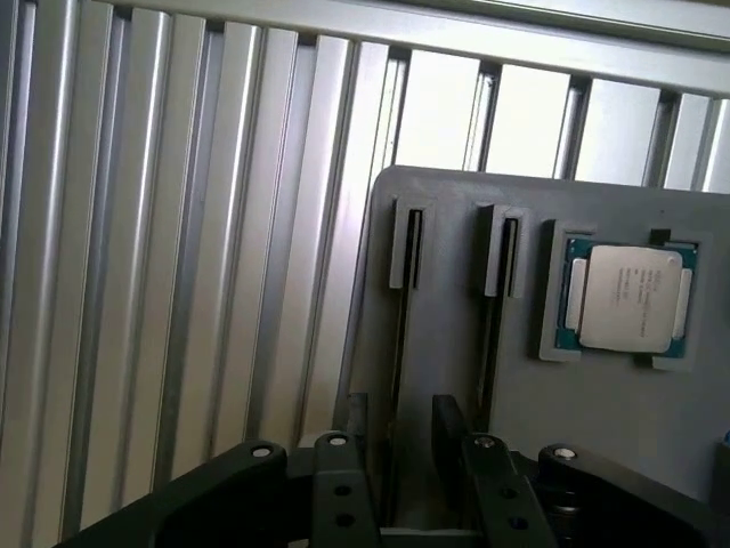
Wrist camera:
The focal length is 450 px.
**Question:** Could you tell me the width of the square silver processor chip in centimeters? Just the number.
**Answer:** 4

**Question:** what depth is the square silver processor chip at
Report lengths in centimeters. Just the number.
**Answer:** 18

